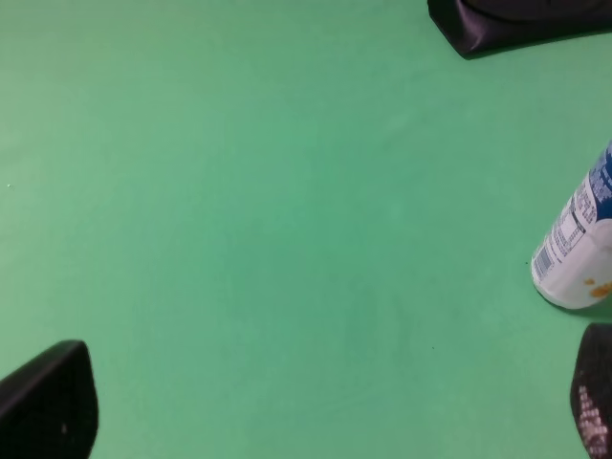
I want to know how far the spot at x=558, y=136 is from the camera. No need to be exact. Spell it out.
Forty-six centimetres.
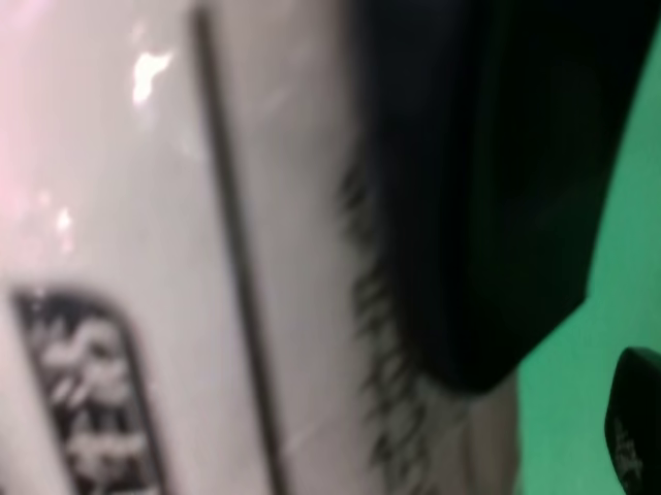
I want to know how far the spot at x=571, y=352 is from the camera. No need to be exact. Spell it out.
Thirty-five centimetres.
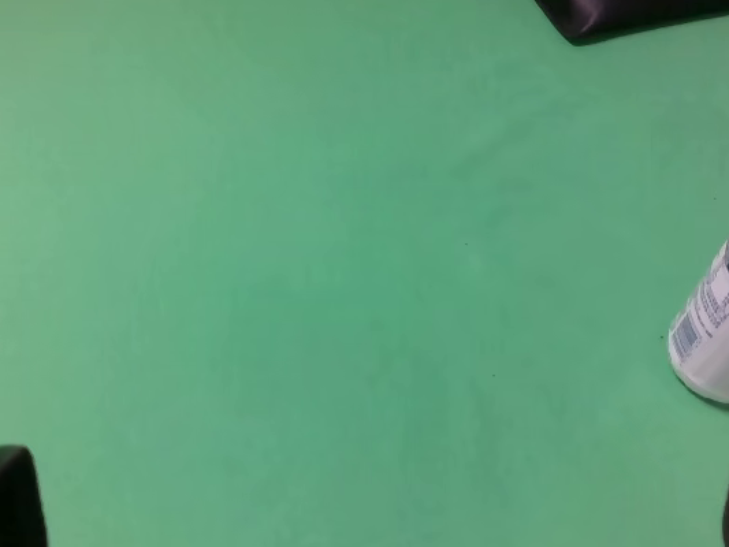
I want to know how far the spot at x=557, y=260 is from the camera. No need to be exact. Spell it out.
Forty-two centimetres.
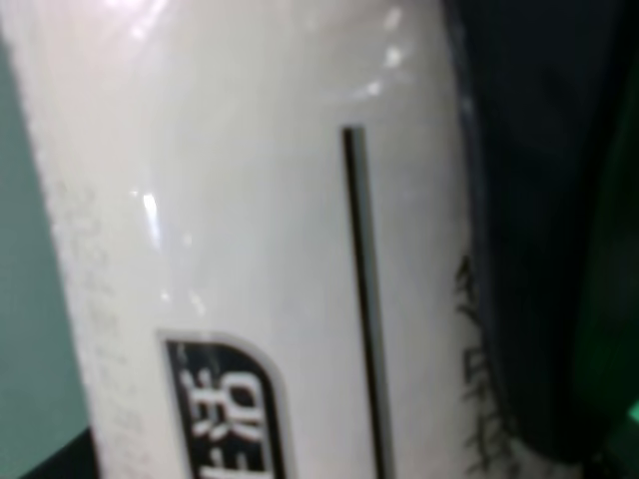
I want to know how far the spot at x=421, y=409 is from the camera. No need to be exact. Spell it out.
Eight centimetres.
